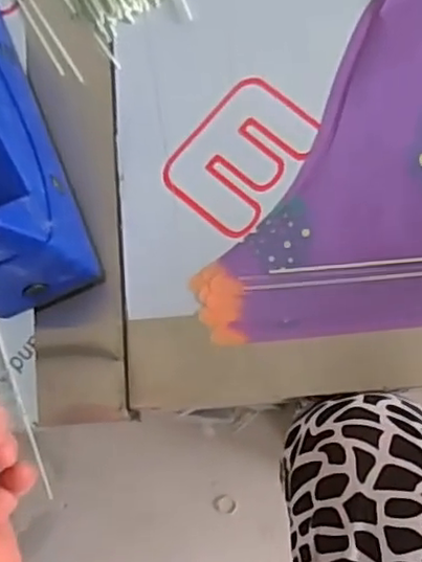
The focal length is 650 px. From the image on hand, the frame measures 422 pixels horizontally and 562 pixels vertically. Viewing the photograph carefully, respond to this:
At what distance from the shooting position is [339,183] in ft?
1.361

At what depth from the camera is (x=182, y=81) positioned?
0.453 m

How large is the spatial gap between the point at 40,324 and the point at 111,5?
0.210 metres

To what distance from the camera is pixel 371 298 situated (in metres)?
0.400

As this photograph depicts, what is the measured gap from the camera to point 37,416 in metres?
0.423

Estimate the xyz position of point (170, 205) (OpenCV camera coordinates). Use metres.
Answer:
(-0.024, -0.046, 0.436)

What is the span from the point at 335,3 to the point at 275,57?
0.051 meters

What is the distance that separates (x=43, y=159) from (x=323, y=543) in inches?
10.94

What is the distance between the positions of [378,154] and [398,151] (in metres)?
0.012

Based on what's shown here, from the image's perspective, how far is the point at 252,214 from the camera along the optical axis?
0.423 meters

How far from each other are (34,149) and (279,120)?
0.488 feet

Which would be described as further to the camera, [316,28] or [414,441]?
[316,28]

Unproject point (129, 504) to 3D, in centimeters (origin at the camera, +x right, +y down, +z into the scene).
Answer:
(-11.1, 30.3, 87.2)

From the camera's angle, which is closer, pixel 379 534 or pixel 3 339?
pixel 379 534

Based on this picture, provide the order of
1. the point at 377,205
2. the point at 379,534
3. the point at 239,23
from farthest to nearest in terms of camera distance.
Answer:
1. the point at 239,23
2. the point at 377,205
3. the point at 379,534

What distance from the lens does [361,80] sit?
0.426 metres

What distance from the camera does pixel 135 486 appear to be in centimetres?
87.3

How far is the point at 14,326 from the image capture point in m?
0.436

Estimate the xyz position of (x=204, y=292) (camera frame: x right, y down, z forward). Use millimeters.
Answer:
(-3, 8, 415)

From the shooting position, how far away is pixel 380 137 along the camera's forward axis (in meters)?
0.416

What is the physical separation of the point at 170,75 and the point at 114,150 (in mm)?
60

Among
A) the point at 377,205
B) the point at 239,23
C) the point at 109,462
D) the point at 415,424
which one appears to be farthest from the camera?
the point at 109,462

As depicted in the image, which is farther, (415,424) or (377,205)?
(377,205)
